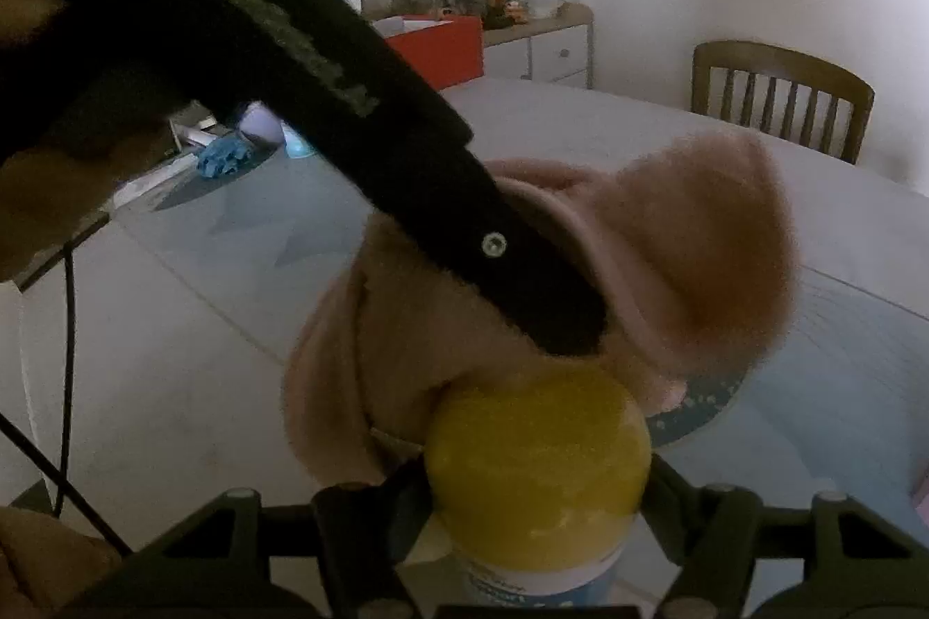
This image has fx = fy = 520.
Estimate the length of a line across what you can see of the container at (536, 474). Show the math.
True span ≈ 4.9 cm
Opposite edges: (439, 512), (647, 474)
Span in pixels = √((647 − 439)² + (512 − 474)²) = 211 px
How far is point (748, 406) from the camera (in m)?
0.268
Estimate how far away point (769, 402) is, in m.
0.270
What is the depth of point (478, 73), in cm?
77.1
